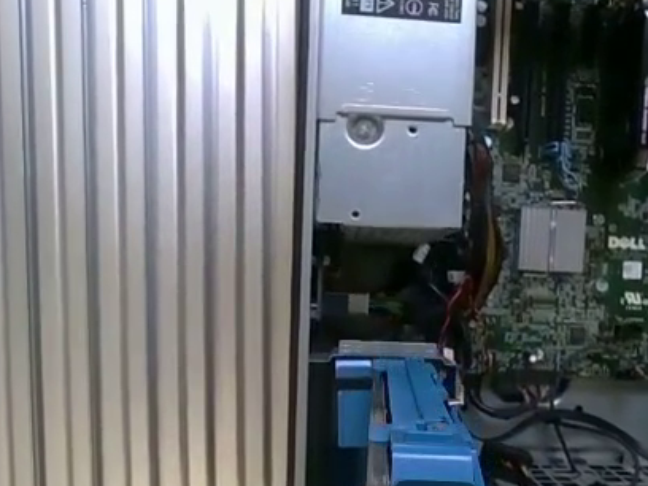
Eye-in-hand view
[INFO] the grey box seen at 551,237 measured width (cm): 4
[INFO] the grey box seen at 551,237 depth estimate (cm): 41
